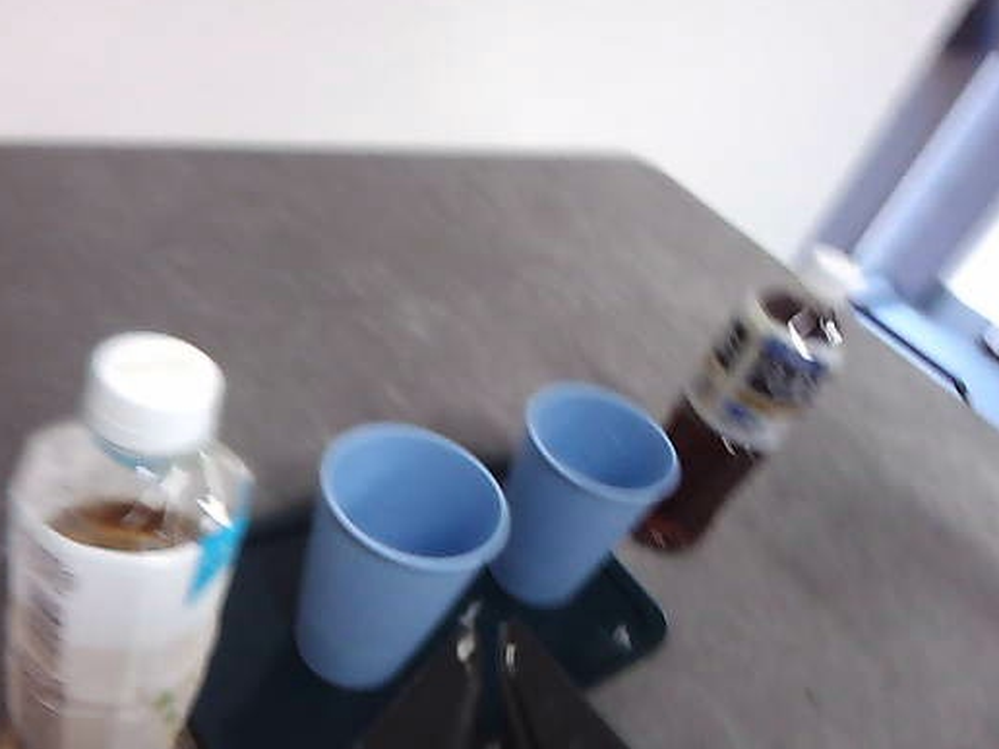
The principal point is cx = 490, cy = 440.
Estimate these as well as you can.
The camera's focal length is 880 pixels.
Q1. Compute the offset of the bottle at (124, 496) from the fingertips (where they meet when closed) in the camera frame, x right, y up, z forward, in cm.
A1. -10.0, 1.5, 11.6

